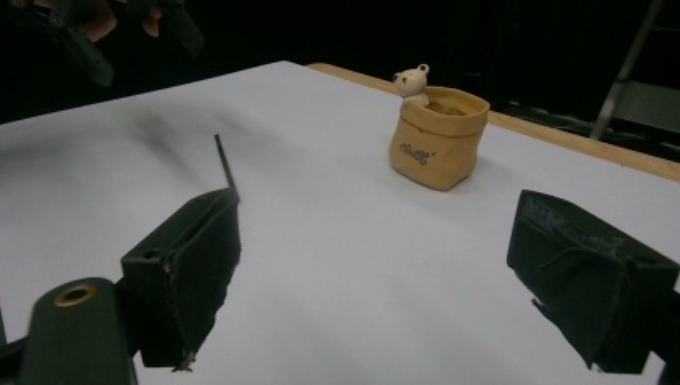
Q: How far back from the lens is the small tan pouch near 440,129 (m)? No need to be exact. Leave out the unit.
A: 0.30
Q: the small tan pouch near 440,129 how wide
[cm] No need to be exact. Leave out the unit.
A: 7
